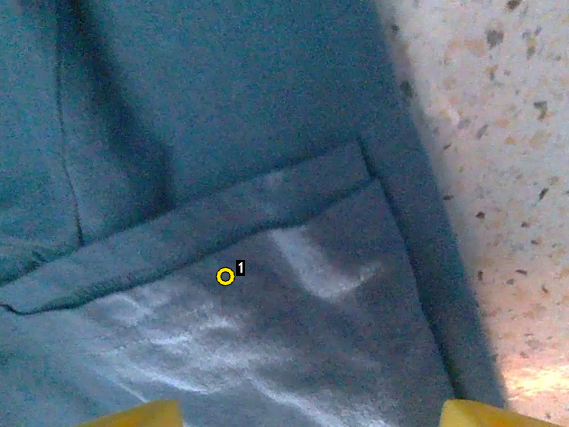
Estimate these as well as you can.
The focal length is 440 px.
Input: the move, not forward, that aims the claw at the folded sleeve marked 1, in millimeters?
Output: In the plane normal to the approach direction, the tool must move to align with the folded sleeve marked 1 by 24 mm left and 12 mm up.
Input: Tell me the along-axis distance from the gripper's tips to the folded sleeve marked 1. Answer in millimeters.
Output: In the pointing direction, the distance still to close between the jaws and the folded sleeve marked 1 is 43 mm.
